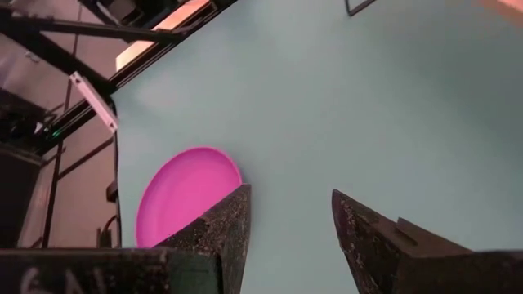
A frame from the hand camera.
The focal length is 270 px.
Is the pink plate at (184, 200) on the gripper's right or left side? Format: JSON

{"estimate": "left"}

how far ahead along the gripper direction is the pink plate at (184, 200)
(in cm) Format: JSON

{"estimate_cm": 27}

Vertical offset of the pink plate at (184, 200) w.r.t. gripper axis, tool frame. (in cm) Format: JSON Count up as positive.

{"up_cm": -17}

